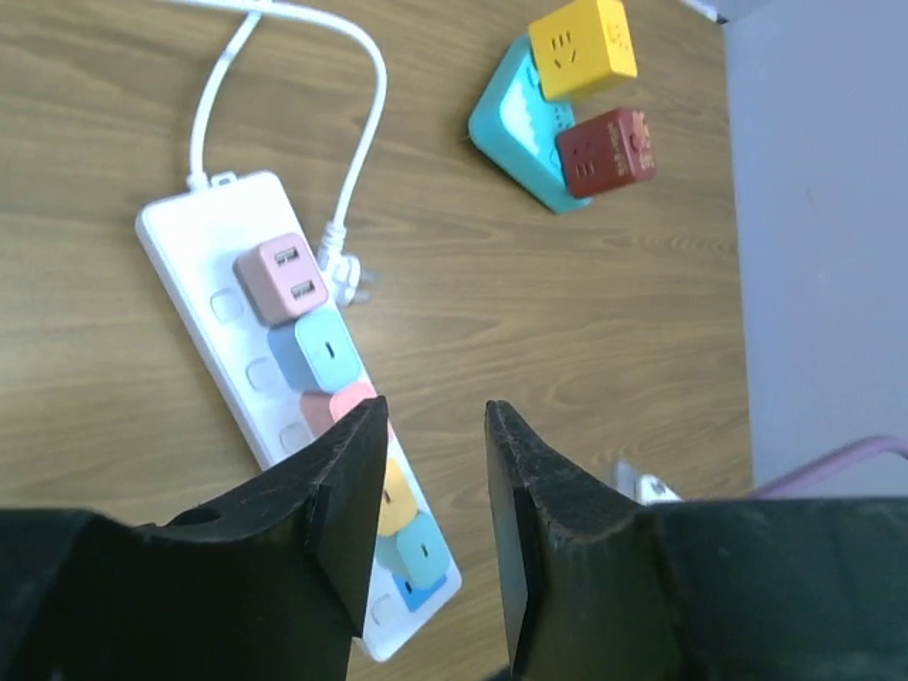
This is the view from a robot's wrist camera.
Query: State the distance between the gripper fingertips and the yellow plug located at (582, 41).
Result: 373 mm
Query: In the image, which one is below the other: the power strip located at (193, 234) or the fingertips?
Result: the fingertips
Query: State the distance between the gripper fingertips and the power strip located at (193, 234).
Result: 205 mm
